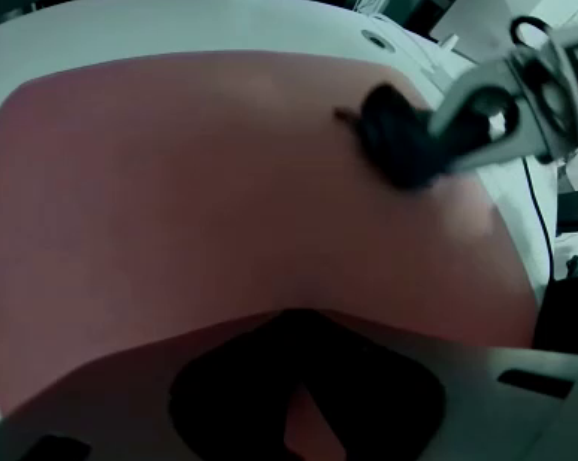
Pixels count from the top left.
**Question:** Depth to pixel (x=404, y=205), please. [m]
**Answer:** Approximately 0.164 metres.

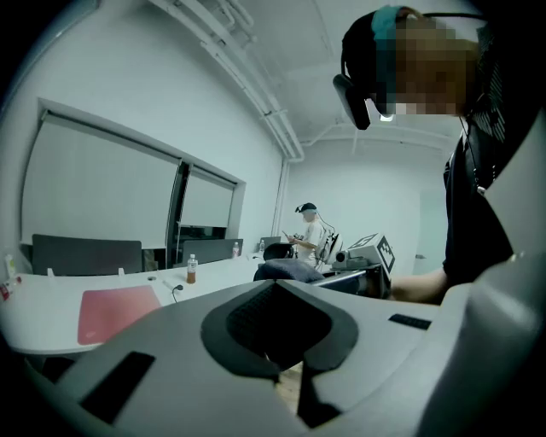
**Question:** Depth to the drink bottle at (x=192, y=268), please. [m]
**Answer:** Approximately 0.773 metres.

